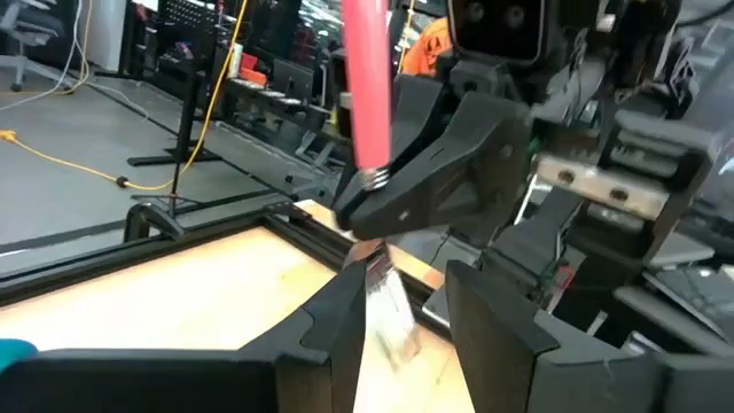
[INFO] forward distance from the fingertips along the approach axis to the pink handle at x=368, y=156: 1.1 inches
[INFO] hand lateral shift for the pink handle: left by 0.4 inches
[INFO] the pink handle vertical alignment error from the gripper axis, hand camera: up by 1.2 inches
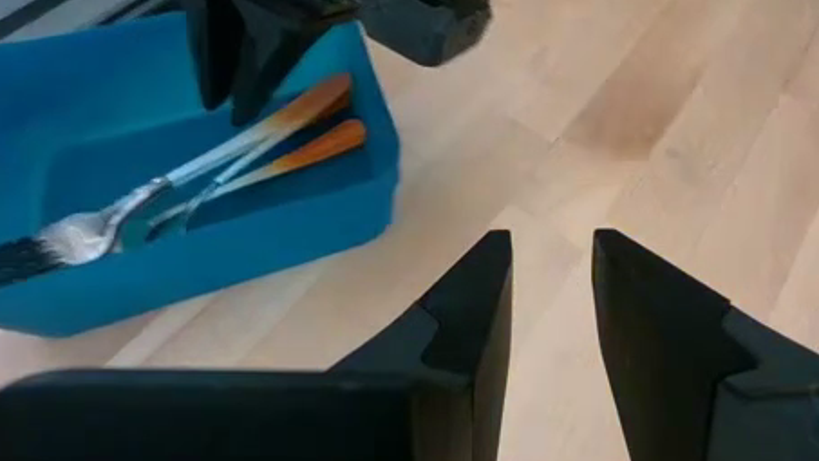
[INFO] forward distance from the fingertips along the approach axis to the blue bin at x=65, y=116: 7.2 inches
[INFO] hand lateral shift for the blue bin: left by 9.0 inches
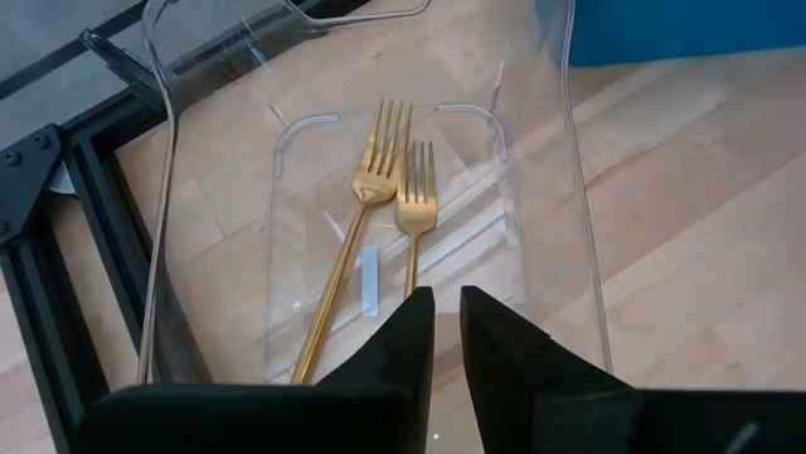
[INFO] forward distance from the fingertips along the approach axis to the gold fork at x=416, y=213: 5.1 inches
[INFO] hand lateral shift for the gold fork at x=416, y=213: left by 0.2 inches
